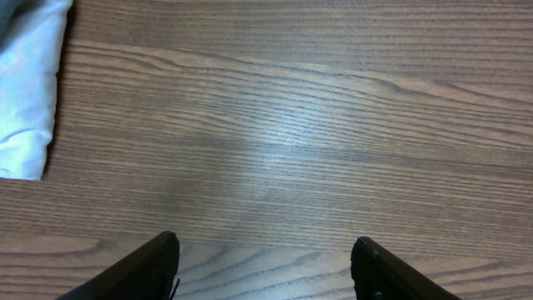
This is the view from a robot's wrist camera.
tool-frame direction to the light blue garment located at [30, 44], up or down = up
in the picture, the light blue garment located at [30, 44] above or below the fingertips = above
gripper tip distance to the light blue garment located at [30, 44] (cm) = 21.1
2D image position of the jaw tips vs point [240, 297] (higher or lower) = higher
